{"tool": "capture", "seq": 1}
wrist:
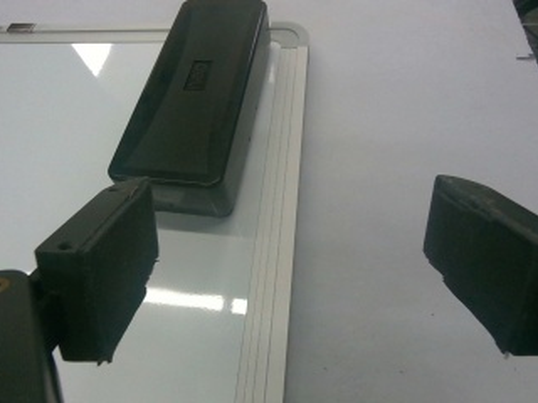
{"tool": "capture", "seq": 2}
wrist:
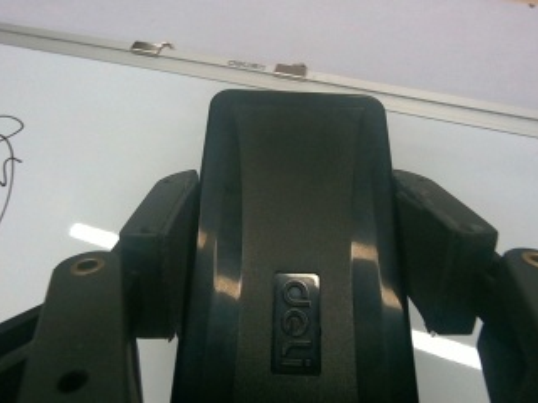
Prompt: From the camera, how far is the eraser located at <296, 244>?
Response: The camera is 79mm from the eraser located at <296, 244>.

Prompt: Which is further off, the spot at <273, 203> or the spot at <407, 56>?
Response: The spot at <407, 56> lies farther out.

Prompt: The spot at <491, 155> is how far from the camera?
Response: About 180mm from the camera.

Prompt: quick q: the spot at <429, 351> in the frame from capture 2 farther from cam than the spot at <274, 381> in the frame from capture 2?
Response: Yep

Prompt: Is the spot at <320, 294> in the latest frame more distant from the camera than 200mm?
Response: Nope

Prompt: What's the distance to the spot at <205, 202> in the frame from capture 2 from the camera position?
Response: Maybe 85mm.

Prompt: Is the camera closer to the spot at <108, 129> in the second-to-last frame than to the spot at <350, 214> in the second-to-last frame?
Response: Nope

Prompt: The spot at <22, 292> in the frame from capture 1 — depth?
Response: It's 62mm away.

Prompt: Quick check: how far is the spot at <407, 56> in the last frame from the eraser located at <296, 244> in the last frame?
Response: roughly 194mm

